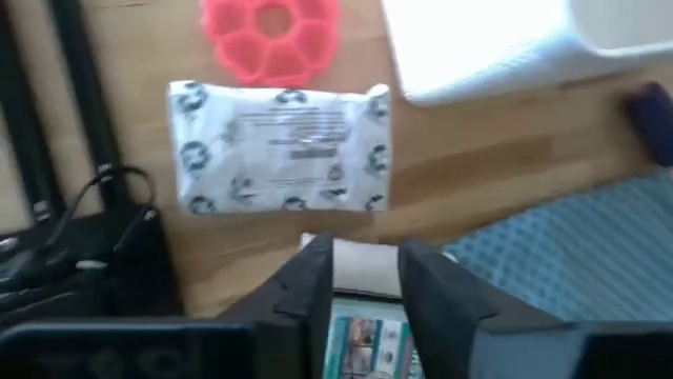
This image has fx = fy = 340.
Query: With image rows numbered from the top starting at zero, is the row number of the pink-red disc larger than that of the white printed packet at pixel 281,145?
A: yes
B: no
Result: B
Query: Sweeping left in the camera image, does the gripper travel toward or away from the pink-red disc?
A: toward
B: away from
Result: A
